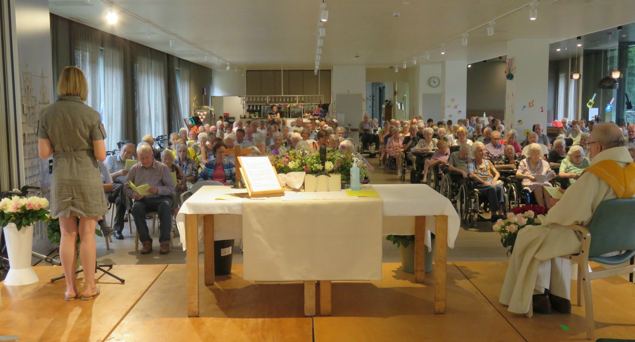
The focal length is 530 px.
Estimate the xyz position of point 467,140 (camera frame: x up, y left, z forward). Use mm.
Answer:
(550, -2664, 9430)

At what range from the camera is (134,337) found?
3146mm

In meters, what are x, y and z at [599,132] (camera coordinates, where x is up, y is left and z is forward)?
(0.24, -1.75, 3.30)

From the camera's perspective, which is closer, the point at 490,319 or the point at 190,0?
the point at 490,319

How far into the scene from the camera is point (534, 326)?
327 centimetres

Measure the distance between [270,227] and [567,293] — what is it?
1.98m

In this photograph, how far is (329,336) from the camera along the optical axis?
10.4 ft

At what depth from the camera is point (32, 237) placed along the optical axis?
4.71 m

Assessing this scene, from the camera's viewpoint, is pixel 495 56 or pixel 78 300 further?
pixel 495 56

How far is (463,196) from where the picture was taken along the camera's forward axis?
7145mm

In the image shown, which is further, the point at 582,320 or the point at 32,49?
the point at 32,49

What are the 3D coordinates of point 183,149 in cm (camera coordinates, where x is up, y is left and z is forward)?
(28, 176, 699)

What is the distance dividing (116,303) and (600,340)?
2.99 m

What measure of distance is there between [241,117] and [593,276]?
53.0 feet

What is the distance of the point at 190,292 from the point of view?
11.2 ft

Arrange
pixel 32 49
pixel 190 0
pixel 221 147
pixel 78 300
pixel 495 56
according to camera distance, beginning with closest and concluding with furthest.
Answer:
pixel 78 300, pixel 32 49, pixel 221 147, pixel 190 0, pixel 495 56

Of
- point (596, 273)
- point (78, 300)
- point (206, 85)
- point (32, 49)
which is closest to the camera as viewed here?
point (596, 273)

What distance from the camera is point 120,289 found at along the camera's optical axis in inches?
156

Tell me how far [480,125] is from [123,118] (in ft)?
26.6

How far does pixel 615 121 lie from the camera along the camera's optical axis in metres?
17.1

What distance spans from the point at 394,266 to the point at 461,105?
45.9 ft

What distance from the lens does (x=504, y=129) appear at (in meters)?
12.8

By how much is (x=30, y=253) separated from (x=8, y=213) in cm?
37
